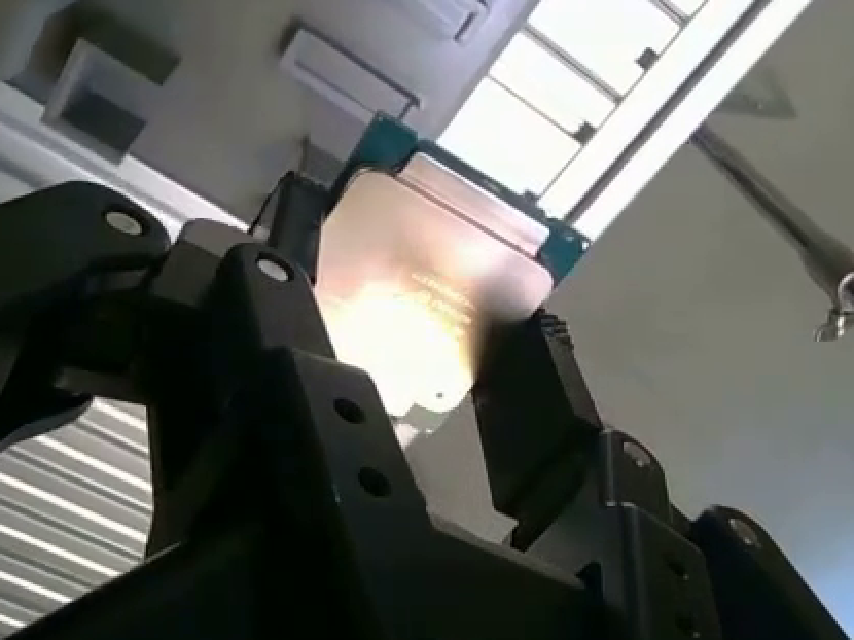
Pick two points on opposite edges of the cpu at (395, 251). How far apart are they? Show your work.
Real size ≈ 3.6 cm
Opposite edges: (332, 200), (486, 324)
Size in the image = √((486 - 332)² + (324 - 200)²) = 198 px
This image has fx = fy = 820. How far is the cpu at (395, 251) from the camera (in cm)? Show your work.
Distance = focal length · real size / size in the image = 820 · 3.6 / 198 = 14.9 cm
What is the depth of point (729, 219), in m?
1.301
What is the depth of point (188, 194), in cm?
37.2
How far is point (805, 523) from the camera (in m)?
1.697
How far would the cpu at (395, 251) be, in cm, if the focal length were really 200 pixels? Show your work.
Distance = focal length · real size / size in the image = 200 · 3.6 / 198 = 3.6 cm
